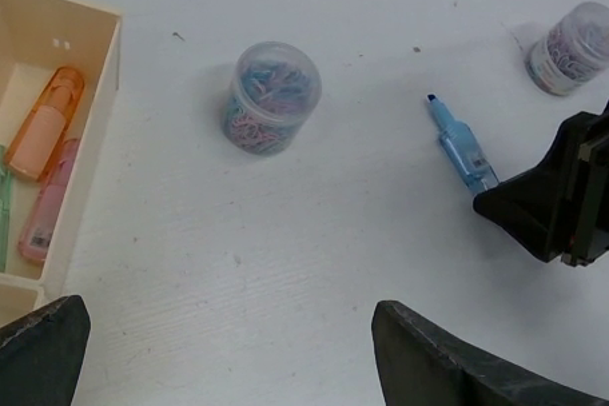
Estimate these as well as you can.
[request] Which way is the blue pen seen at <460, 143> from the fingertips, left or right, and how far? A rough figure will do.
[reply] 17 centimeters right
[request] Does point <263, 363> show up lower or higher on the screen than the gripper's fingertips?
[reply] lower
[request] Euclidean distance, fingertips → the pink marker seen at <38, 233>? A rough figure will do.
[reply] 20 centimeters
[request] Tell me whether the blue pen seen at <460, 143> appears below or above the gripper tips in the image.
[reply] above
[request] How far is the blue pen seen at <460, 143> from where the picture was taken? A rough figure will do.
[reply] 42 centimeters
